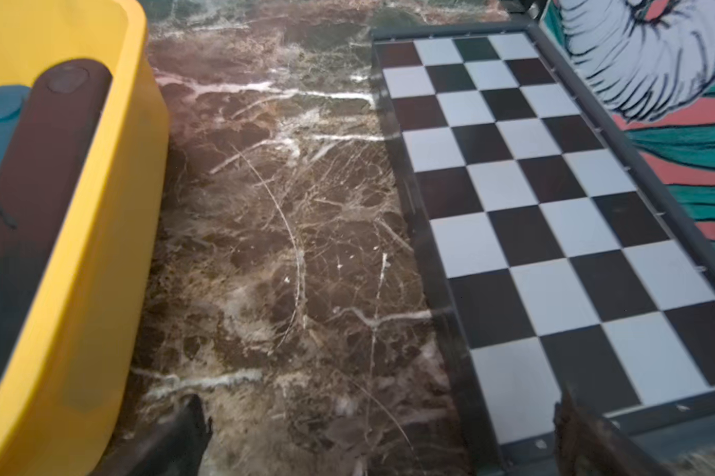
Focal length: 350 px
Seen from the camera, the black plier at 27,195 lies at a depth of 5 inches.
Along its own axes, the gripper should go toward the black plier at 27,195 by 5 inches to the left and 1 inch up.
